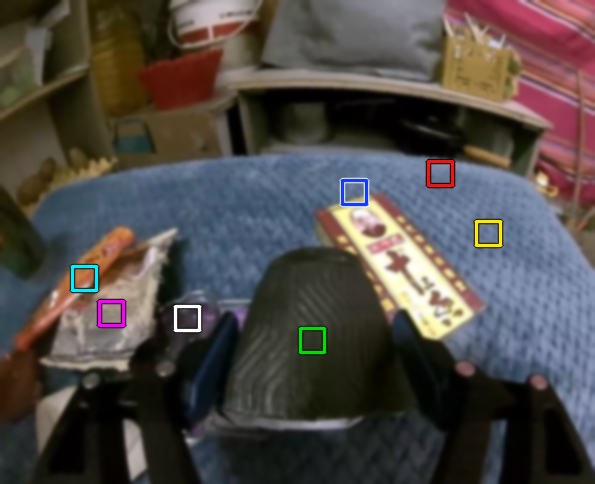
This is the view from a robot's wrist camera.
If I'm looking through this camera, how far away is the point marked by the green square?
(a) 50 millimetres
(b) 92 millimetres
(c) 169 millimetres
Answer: b
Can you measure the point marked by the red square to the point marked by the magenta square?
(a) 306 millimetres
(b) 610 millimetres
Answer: a
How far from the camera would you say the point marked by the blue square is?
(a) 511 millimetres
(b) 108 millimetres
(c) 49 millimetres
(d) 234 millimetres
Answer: d
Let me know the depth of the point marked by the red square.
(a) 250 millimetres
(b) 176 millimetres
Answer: a
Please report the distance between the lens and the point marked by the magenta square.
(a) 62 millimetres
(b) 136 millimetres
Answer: b
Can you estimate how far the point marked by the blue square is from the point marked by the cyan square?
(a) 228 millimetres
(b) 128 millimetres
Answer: a
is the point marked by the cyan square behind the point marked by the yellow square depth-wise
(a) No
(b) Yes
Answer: a
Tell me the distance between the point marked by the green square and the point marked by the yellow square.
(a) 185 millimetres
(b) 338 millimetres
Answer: a
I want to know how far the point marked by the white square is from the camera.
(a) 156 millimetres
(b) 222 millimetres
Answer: a
